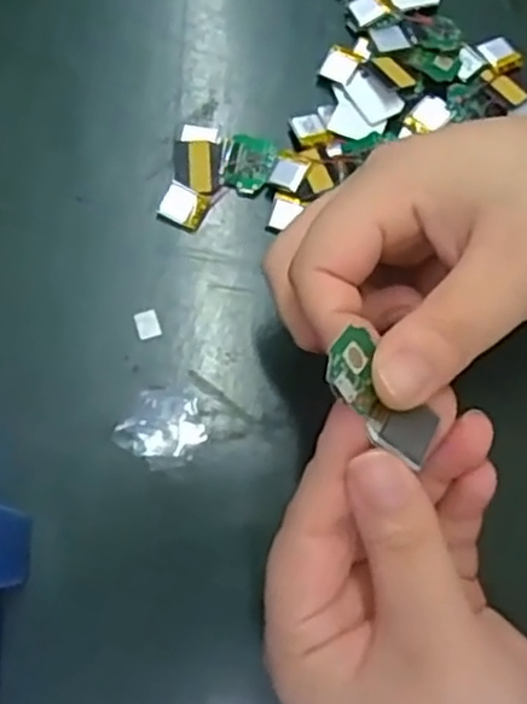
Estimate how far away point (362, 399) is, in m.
0.213
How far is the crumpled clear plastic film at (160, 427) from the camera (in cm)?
29.4
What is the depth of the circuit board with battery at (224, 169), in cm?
32.6
